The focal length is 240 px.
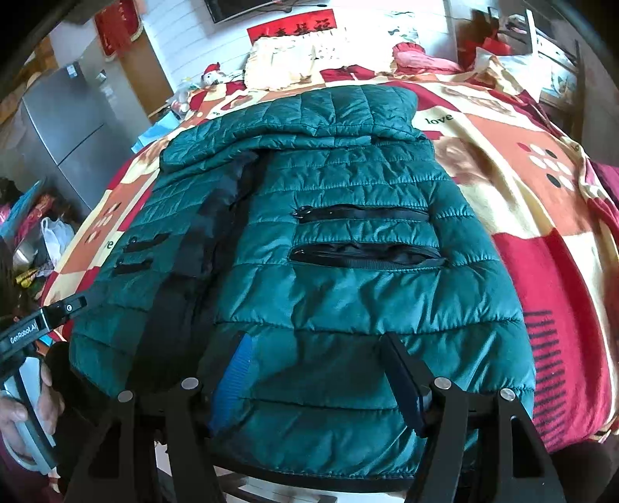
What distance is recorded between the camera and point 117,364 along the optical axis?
0.466 ft

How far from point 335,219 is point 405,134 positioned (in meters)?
0.171

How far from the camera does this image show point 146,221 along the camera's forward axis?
0.284m

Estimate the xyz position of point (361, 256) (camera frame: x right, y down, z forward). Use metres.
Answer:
(0.034, -0.012, 0.158)

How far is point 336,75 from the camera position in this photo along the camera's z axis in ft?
2.546

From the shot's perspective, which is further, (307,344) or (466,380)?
(307,344)

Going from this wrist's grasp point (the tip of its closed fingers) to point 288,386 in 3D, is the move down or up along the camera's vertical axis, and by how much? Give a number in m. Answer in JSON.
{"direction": "down", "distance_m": 0.023}

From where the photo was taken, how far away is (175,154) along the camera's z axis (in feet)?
0.970

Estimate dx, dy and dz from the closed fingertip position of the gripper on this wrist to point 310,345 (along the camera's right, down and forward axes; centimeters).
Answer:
(-0.2, 0.3, 0.0)

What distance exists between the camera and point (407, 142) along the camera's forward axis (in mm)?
245

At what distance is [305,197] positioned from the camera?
21.0 centimetres

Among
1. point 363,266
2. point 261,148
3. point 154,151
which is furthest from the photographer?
point 154,151

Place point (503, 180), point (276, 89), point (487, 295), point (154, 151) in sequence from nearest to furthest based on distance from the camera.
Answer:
point (487, 295)
point (503, 180)
point (154, 151)
point (276, 89)

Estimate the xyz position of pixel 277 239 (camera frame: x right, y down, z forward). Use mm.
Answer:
(-26, -28, 185)

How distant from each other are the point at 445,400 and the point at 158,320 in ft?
0.620

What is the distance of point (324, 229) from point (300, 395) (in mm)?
121

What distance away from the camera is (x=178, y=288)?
0.177 m

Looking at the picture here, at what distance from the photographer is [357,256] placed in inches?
6.27

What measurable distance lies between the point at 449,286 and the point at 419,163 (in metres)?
0.148

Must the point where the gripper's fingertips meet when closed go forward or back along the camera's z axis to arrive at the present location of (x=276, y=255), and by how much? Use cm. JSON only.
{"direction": "forward", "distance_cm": 4.6}

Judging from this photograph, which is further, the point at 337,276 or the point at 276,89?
the point at 276,89

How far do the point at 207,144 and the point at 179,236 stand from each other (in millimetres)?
167

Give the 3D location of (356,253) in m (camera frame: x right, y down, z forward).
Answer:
(0.031, -0.015, 0.161)

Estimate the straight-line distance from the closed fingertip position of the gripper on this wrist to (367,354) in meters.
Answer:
0.030

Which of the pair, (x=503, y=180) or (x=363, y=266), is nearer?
(x=363, y=266)

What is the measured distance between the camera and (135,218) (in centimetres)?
30.3

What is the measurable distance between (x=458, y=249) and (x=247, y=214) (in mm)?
180
